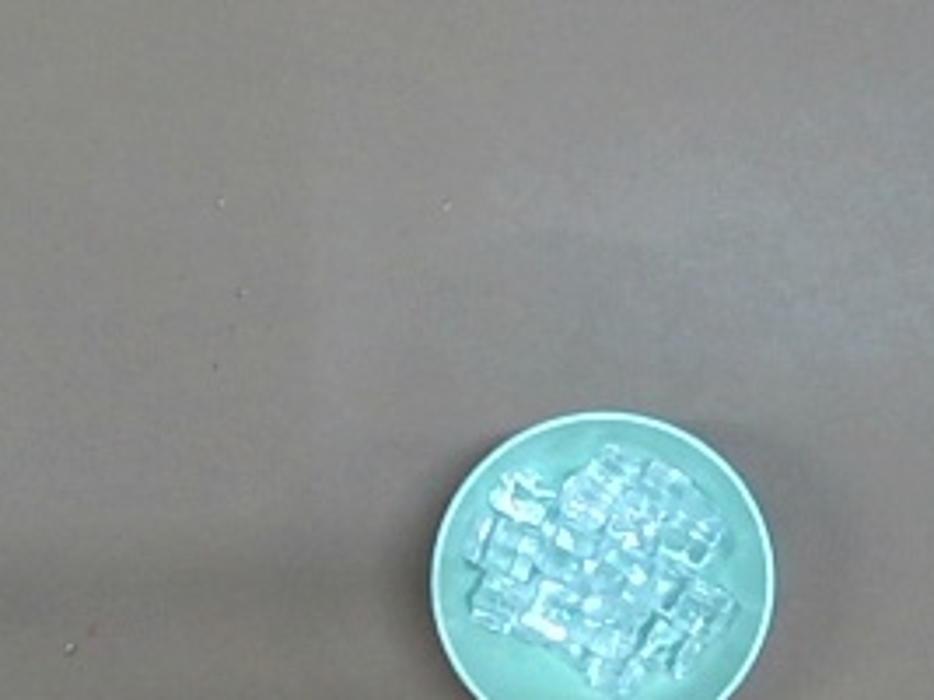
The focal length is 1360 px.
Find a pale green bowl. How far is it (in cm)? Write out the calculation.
Pixel: (522, 680)
Endpoints: (432, 582), (774, 582)
Apparent span = 774 - 432 = 342 px
Actual span ≈ 13.6 cm
Distance = focal length * actual span / apparent span = 1360 * 13.6 / 342 = 54.1 cm
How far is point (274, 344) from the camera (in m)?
0.573
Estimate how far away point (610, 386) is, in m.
0.576
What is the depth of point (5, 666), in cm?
58.5
